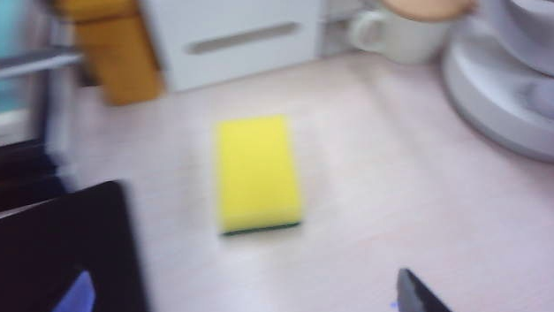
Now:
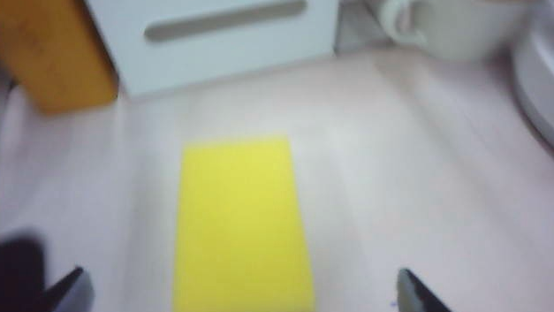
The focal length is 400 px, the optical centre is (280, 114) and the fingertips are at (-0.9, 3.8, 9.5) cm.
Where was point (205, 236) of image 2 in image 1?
[233, 176]
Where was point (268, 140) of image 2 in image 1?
[273, 117]
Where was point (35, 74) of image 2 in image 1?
[112, 78]
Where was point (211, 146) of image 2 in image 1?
[236, 121]
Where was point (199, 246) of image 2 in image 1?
[230, 181]
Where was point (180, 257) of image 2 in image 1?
[219, 188]
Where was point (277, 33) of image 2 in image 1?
[277, 45]
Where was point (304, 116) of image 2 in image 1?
[297, 102]
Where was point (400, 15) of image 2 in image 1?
[363, 32]
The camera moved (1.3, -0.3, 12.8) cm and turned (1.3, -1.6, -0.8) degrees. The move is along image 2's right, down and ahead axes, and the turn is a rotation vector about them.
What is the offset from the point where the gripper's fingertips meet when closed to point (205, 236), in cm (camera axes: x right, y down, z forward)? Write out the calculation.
Same point in image 1: (233, 176)
Lens distortion: small
Corrected for the turn = (233, 176) rotated by (-1.3, 1.6, 0.8) degrees = (243, 185)
Parallax in y = 185 − 236 = -51 px
Pixels from centre = 185 − 114 = 71 px
Depth = (focal length × move down − pixels from centre × move ahead) ÷ parallax = (400 × (-0.3) − 71 × 12.8) ÷ (-51) = (-120 − 908.8) ÷ (-51) = -1028.8 ÷ (-51) = 20.2 cm
Right of the camera = (x − centre x) × depth ÷ focal length = (205 − 280) × 20.2 ÷ 400 = -3.8 cm
Down from the camera = (y − centre y) × depth ÷ focal length = (236 − 114) × 20.2 ÷ 400 = 6.2 cm
Offset = (right, down, depth) − fingertips = (-3.8, 6.2, 20.2) − (-0.9, 3.8, 9.5) = (-2.9, 2.4, 10.7) cm
Would closing now pinch that exact spot? no
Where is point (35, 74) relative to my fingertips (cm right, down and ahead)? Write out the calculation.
Same point in image 1: (112, 78)
Lens distortion: small
Corrected for the turn = (112, 78) rotated by (-1.3, 1.6, 0.8) degrees = (126, 85)
Parallax in x = 126 − 35 = 91 px
Pixels from centre = 126 − 280 = -154 px
Depth = (focal length × move right − pixels from centre × move ahead) ÷ parallax = (400 × 1.3 − (-154) × 12.8) ÷ 91 = (520 − (-1971.2)) ÷ 91 = 2491.2 ÷ 91 = 27.4 cm
Right of the camera ≈ -16.6 cm
Down from the camera ≈ -2.7 cm
Offset = (right, down, depth) − fingertips = (-16.6, -2.7, 27.4) − (-0.9, 3.8, 9.5) = (-15.7, -6.5, 17.9) cm
Would closing now pinch that exact spot? no
